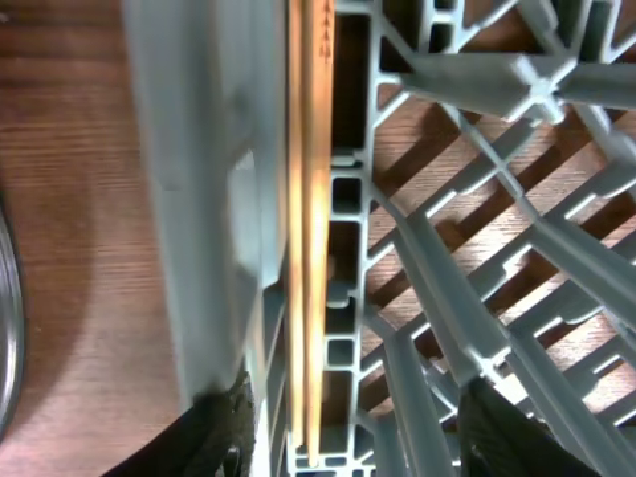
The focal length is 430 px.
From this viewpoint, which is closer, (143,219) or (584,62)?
(584,62)

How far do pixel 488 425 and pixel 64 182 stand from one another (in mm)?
164

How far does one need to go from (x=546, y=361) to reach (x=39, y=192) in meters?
0.204

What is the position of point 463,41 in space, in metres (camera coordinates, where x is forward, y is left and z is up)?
(0.132, -0.046, 0.062)

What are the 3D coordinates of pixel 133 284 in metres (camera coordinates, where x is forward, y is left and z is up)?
(0.183, 0.076, -0.019)

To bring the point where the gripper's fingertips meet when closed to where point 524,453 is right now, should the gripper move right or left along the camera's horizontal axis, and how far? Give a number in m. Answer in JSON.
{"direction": "right", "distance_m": 0.023}

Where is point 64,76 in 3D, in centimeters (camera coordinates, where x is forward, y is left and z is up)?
(15.2, 8.6, 5.5)

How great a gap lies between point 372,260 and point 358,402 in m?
0.086

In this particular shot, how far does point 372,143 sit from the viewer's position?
0.475ft

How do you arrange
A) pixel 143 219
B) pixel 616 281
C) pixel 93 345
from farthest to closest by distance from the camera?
pixel 93 345 → pixel 143 219 → pixel 616 281

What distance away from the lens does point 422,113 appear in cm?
15.5

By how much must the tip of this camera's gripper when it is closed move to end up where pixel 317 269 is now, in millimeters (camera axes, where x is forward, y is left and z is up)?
(57, 7, 24)

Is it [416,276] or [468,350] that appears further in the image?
[416,276]

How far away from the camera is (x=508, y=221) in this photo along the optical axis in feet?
0.570

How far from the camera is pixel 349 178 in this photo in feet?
0.500

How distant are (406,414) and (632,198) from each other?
0.129 m

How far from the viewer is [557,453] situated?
2.31 inches

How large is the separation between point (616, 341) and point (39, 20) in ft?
0.839

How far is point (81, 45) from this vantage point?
14.8 cm

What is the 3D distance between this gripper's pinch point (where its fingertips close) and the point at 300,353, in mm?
76

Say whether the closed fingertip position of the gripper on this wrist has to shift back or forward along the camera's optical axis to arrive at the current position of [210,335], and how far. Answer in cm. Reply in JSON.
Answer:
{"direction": "back", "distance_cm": 2.2}

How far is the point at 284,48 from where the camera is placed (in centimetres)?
12.6

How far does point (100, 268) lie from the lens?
180 millimetres

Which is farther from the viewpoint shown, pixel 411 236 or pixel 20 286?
pixel 20 286

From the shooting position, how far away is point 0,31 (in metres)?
0.146

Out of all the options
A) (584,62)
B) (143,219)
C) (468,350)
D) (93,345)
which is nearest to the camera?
(468,350)

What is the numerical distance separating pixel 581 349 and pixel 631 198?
0.255ft
